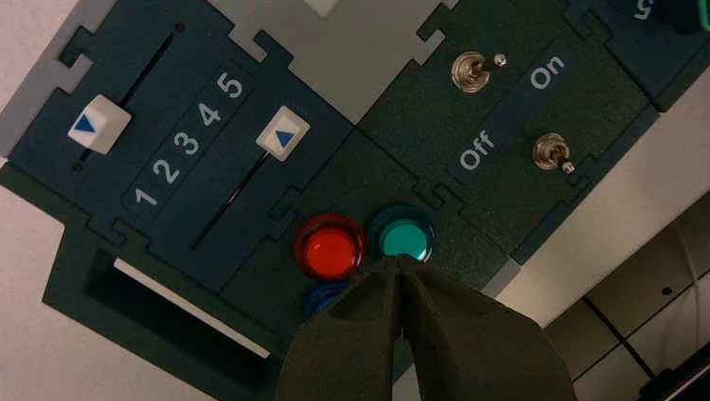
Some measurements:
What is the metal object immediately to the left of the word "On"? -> It is a metal toggle switch.
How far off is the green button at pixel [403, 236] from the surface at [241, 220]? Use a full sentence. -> The vector from the surface at [241, 220] to the green button at pixel [403, 236] has a length of 2.8 inches.
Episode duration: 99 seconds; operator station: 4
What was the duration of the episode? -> The episode lasted 99 seconds.
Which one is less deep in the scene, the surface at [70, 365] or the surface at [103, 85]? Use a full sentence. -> Of the surface at [70, 365] and the surface at [103, 85], the camera is closer to the surface at [103, 85].
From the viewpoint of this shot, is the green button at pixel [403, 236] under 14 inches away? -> Yep.
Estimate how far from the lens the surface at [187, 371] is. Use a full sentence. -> The estimated depth of the surface at [187, 371] from the camera is 7.8 inches.
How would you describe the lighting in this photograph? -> Rather dim and uneven
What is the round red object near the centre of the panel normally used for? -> Being pressed to trigger an action
